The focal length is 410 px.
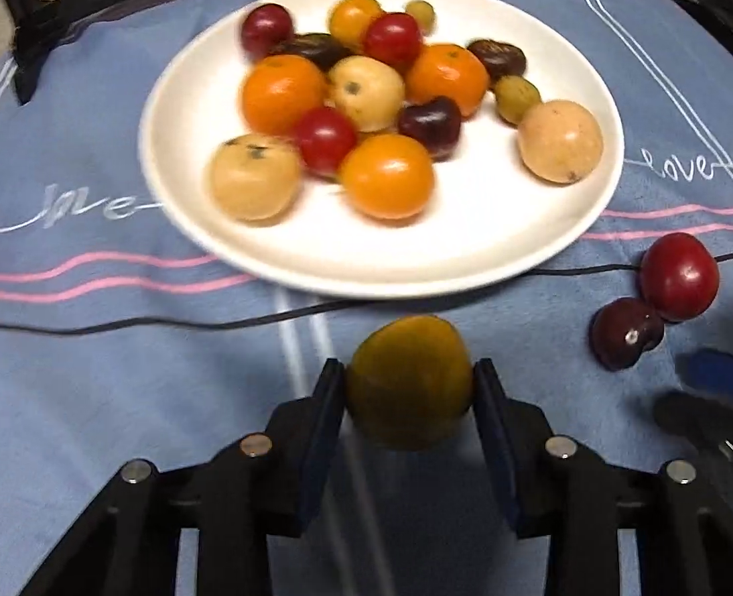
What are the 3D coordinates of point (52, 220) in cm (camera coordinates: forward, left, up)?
(17.7, 17.7, 3.8)

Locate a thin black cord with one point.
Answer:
[140, 320]

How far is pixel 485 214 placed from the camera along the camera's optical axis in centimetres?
17.9

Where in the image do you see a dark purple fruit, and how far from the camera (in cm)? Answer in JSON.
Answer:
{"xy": [626, 334], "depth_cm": 14.2}

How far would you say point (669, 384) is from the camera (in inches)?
5.87

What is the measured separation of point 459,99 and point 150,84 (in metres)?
0.203

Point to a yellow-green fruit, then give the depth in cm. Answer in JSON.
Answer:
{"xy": [410, 390], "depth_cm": 10.8}

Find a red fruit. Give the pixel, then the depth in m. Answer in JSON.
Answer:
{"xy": [679, 277], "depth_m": 0.140}

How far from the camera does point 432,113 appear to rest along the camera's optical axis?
0.565ft

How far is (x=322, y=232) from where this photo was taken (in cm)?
17.5

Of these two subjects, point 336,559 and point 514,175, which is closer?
point 336,559

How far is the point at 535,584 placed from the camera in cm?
11.9

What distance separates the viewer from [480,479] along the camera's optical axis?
0.139 meters

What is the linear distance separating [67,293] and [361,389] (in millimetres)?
156

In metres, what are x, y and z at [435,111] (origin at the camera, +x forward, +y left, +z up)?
(0.172, -0.030, 0.085)

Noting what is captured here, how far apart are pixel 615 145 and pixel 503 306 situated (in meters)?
0.099

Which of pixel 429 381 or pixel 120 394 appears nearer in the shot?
pixel 429 381

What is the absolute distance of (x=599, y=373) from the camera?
154 mm

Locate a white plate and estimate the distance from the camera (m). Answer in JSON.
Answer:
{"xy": [474, 247], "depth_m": 0.171}

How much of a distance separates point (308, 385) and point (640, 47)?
0.375m

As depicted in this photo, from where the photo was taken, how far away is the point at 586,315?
165mm

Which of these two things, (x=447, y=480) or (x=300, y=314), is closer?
(x=447, y=480)
